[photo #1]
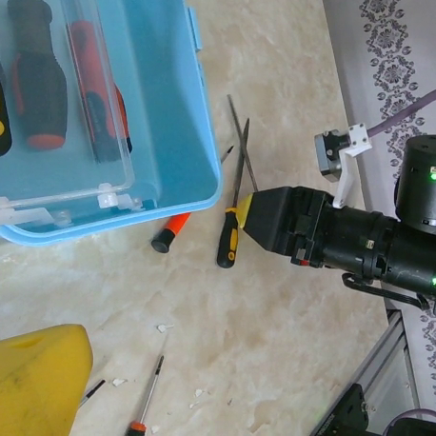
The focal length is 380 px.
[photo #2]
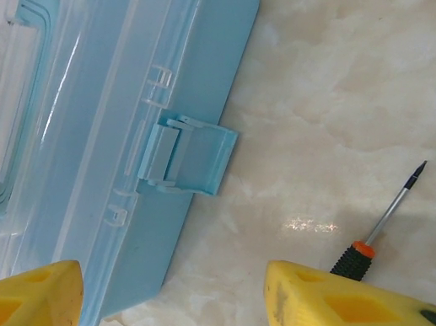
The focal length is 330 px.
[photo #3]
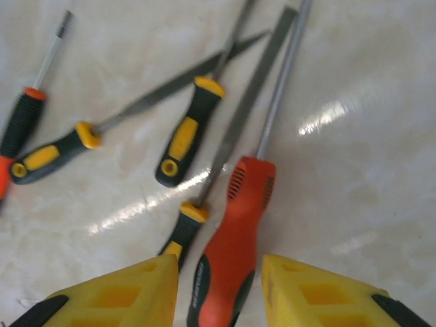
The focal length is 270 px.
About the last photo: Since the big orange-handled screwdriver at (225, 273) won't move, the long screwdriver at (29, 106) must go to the right in the image to meet it.
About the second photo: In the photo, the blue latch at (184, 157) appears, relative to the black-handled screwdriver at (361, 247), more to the left.
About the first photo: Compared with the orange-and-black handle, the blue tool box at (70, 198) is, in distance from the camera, closer.
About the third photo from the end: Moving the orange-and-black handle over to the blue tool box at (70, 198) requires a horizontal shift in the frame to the left.
